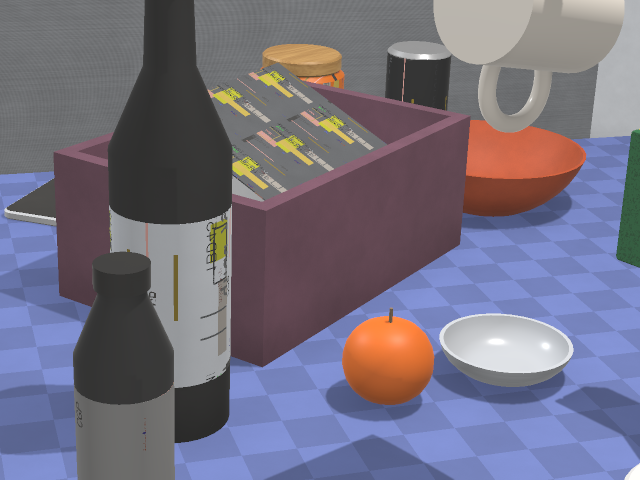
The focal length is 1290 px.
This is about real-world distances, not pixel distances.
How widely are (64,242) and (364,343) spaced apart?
0.918 feet

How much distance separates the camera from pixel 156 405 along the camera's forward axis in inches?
26.63

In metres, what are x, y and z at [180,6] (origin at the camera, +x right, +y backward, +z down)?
(-0.081, -0.748, -0.135)

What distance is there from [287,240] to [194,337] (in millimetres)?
138

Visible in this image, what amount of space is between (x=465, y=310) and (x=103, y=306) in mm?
433

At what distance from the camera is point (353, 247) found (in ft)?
3.274

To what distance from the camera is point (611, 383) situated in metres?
0.925

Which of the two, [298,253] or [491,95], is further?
[298,253]

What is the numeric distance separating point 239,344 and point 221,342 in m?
0.113

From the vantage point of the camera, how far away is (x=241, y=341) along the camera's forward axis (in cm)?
93.2

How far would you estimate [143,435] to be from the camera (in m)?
0.677

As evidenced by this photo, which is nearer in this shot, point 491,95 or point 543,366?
point 491,95

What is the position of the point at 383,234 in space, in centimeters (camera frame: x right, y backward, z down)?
(5.1, -103.4, -0.4)

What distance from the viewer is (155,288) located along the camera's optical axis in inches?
30.96

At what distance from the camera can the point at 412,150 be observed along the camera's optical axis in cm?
104.2

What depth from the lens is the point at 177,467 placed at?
800 millimetres

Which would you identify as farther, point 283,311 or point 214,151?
point 283,311
